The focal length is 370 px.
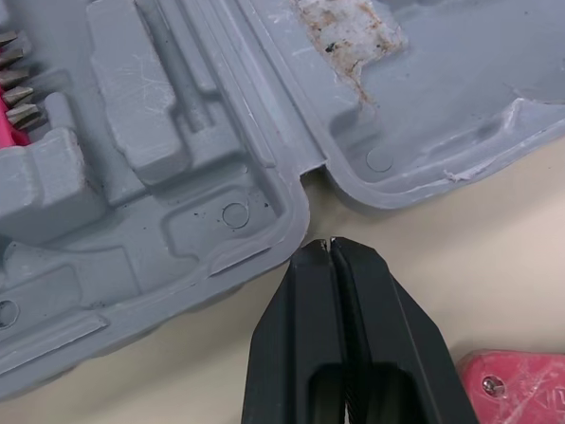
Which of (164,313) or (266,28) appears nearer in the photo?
(164,313)

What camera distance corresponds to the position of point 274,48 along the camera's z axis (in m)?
0.105

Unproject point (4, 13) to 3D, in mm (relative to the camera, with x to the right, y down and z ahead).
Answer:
(-92, -66, 126)

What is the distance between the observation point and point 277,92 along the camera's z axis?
0.331 ft

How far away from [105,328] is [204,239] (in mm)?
34

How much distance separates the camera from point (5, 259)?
0.109 metres

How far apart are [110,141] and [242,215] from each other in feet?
0.163

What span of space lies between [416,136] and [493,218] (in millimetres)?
35

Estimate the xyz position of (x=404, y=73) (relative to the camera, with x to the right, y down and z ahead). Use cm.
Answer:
(4.0, -4.6, 12.1)

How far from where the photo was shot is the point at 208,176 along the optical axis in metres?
0.111

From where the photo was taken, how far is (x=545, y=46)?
0.123 meters

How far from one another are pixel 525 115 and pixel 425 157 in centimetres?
2.8

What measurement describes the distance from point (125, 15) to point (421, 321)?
0.119 metres

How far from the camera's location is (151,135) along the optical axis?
0.344 ft

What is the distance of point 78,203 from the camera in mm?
98

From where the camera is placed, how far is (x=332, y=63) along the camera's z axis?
0.119 metres

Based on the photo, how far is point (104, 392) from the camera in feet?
0.338

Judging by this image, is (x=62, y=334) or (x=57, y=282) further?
(x=57, y=282)

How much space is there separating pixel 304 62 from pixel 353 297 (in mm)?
69

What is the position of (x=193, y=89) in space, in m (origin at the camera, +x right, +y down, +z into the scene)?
(-0.027, -0.037, 0.112)
